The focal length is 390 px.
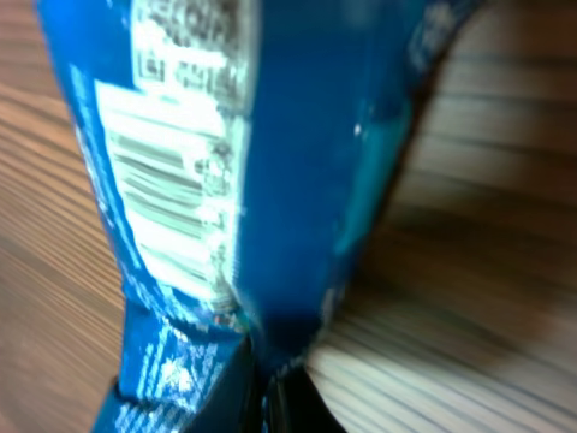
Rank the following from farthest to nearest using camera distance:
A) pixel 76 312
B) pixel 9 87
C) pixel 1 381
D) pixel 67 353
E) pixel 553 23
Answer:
1. pixel 1 381
2. pixel 67 353
3. pixel 76 312
4. pixel 9 87
5. pixel 553 23

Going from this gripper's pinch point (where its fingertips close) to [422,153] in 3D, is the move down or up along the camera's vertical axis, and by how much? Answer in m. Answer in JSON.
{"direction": "up", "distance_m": 0.046}

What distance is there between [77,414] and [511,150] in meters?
0.24

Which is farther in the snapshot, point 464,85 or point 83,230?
point 83,230

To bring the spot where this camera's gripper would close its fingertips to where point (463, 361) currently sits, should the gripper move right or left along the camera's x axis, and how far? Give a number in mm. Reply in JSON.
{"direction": "right", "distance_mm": 42}

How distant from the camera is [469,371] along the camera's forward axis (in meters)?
0.08

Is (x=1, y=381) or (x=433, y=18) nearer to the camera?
(x=433, y=18)

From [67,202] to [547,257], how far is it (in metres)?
0.14

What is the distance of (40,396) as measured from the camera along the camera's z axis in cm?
22.6

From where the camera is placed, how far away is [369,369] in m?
0.10

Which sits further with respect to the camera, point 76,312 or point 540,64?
point 76,312

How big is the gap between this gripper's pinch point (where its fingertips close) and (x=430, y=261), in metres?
0.05

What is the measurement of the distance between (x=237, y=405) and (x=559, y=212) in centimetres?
6.0

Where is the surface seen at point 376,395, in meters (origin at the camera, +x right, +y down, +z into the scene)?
(0.022, 0.044, 0.098)

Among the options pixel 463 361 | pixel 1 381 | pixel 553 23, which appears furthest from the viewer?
pixel 1 381

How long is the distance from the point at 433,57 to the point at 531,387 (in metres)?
0.07

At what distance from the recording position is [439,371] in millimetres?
87

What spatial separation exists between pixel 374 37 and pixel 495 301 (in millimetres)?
53

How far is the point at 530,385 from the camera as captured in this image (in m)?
0.08

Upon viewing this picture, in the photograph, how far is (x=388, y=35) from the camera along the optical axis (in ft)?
0.20

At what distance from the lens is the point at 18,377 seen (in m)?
0.23

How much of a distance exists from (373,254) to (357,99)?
3.3 centimetres

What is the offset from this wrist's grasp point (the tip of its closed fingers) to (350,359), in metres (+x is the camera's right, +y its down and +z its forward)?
(0.021, 0.001, 0.003)

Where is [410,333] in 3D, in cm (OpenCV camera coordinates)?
(2.7, 2.6, 8.7)

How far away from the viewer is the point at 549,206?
0.07 meters

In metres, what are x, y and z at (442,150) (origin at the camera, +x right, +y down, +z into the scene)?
(0.027, -0.011, 0.069)

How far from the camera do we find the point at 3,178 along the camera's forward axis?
0.14 meters
